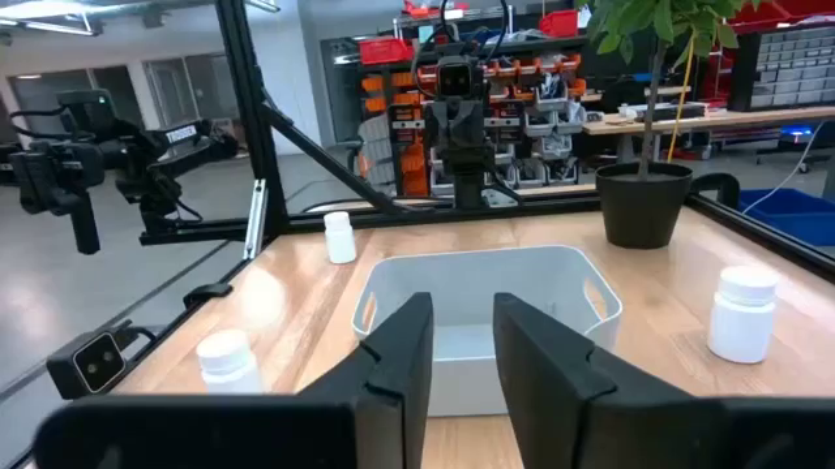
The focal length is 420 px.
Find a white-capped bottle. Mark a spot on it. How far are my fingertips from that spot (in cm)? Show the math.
Where the fingertips would meet: pixel (461, 308), depth ~ 10.9 cm
White-capped bottle: pixel (337, 222), depth ~ 61.8 cm
Ahead = object depth - fingertip depth = 61.8 - 10.9 = 50.9 cm
Right of the fingertips ~ -13.2 cm
Down from the fingertips ~ -4.0 cm
Straight-line distance = sqrt(ahead**2 + right**2 + down**2) = sqrt(50.9**2 + (-13.2)**2 + (-4.0)**2) = 52.7 cm
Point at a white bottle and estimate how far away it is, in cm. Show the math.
Pixel: (744, 298)
Edges: (737, 361), (749, 268)
Span in pixels = sqrt((749 - 737)**2 + (361 - 268)**2) = 94 px
True span ~ 7.7 cm
Depth = focal length * true span / span in pixels = 420 * 7.7 / 94 = 34.4 cm
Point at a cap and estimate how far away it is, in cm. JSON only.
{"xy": [225, 352], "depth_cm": 31.7}
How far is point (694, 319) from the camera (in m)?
0.412
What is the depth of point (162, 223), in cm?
82.9
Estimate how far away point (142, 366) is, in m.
0.433
